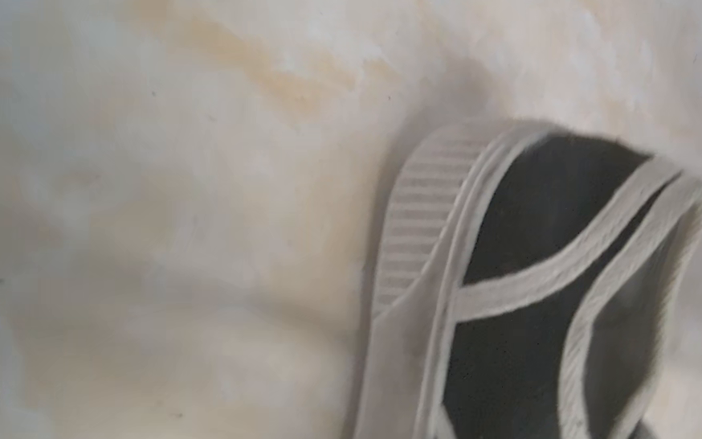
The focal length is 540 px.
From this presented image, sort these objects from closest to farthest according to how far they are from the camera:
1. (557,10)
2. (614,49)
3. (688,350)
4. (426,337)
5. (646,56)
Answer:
1. (426,337)
2. (557,10)
3. (614,49)
4. (646,56)
5. (688,350)

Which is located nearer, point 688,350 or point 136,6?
point 136,6

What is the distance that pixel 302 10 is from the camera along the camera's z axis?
0.163m

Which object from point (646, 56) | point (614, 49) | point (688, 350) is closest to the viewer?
point (614, 49)

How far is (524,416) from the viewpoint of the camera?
12.3cm

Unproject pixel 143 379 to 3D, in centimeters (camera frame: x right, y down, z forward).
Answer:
(-4.8, 3.6, 13.1)

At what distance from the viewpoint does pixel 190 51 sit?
0.145 metres

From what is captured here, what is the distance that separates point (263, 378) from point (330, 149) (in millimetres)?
64

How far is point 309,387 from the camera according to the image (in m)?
0.157

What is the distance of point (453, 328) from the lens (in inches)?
5.02

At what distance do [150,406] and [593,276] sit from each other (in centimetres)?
11.2

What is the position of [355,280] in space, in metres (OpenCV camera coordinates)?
(0.002, 0.019, 0.168)

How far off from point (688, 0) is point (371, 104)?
25.5cm

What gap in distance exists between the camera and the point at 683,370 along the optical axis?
0.323m

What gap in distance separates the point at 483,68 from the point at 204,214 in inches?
4.64

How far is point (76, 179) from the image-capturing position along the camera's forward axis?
12.8 cm

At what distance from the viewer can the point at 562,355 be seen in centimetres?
12.6

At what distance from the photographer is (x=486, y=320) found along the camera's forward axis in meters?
0.128

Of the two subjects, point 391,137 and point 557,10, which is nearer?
point 391,137

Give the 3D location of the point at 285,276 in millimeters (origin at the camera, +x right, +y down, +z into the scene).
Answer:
(-17, 16, 155)

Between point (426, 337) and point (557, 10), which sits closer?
point (426, 337)

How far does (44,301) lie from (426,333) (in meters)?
0.082

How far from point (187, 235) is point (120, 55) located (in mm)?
37
